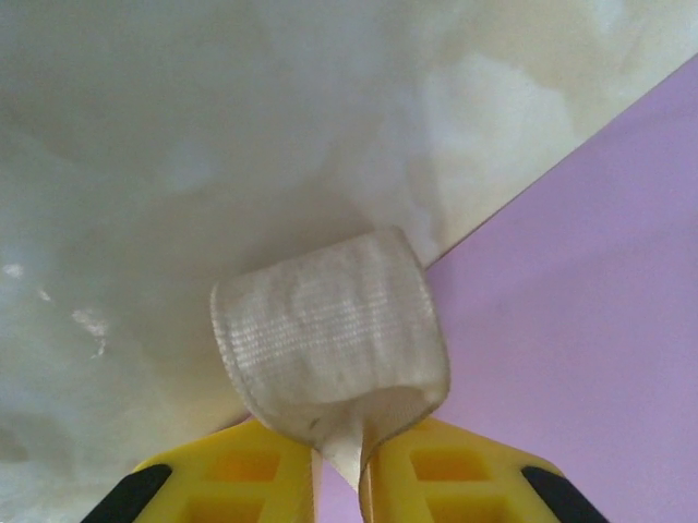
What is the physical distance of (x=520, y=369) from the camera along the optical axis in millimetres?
94

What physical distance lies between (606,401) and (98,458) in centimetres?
11.6

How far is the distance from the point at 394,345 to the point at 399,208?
0.066ft

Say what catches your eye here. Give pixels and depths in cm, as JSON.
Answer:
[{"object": "paper", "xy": [589, 327], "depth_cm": 9.3}]

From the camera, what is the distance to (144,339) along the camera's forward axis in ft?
0.207

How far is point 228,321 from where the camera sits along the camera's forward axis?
0.196 ft

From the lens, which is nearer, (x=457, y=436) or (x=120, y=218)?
(x=120, y=218)

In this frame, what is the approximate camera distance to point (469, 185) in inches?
2.60

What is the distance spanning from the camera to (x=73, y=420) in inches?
2.69

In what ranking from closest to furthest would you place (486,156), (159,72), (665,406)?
(159,72) → (486,156) → (665,406)

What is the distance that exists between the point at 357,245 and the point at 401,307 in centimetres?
1.1

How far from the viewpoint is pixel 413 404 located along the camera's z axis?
0.214ft

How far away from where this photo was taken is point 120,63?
41 millimetres

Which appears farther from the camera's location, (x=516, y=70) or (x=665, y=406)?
(x=665, y=406)

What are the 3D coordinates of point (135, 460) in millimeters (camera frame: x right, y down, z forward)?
(-39, 37, 81)

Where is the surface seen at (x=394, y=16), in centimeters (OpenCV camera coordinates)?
(0.6, -2.7, 4.7)

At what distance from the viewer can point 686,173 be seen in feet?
0.261

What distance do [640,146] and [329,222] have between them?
2.19 inches
